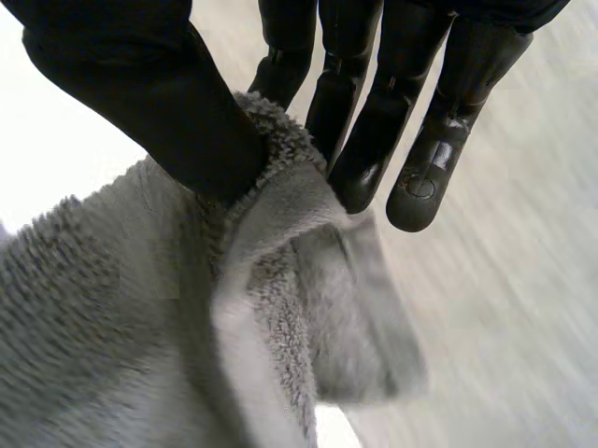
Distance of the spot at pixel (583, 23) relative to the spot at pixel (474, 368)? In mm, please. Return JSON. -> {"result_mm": 481}
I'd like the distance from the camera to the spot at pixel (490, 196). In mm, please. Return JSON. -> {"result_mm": 508}
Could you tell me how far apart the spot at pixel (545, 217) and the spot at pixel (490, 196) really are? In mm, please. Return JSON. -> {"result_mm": 73}
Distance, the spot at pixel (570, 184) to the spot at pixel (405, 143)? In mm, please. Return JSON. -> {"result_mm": 218}
